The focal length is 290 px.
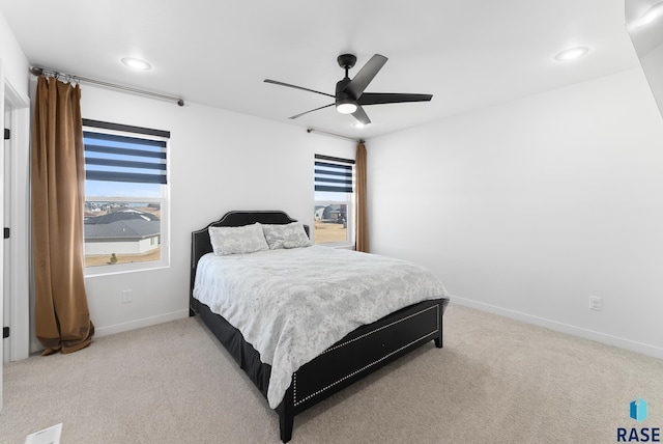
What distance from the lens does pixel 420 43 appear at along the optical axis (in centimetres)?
225

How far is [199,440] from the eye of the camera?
1606 millimetres

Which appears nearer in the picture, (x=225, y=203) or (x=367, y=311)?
(x=367, y=311)

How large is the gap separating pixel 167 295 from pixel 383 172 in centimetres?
359

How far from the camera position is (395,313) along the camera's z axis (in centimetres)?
226

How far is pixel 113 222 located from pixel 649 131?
5203 mm

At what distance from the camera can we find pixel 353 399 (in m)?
1.95

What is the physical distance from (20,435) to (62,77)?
285 centimetres

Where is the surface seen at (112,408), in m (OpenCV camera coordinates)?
(-1.40, 1.19, 1.86)

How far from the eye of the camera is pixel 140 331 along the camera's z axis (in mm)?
3004

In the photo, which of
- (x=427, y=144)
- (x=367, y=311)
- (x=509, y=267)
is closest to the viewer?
(x=367, y=311)

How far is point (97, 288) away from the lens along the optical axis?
2.88 meters

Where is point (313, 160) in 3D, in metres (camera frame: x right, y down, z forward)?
(-0.29, -0.97, 4.59)

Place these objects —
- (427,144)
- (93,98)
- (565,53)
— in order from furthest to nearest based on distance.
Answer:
(427,144) → (93,98) → (565,53)

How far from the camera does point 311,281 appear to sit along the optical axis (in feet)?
6.74

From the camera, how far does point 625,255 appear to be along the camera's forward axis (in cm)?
270

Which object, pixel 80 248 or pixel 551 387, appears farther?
pixel 80 248

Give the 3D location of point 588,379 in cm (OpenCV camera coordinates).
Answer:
(192, 117, 217)

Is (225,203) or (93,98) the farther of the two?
(225,203)

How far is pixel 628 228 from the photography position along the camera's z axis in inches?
105

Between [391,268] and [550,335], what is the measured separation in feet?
6.34

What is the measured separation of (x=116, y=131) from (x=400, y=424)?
3648 mm

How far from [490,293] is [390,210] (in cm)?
191
